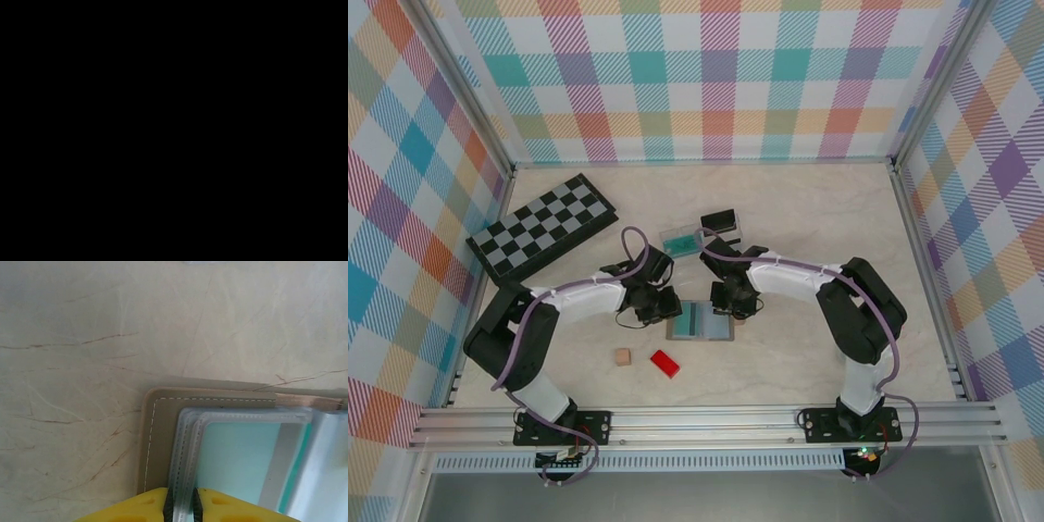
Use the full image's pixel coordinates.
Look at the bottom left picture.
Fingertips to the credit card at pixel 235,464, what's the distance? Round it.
3 centimeters away.

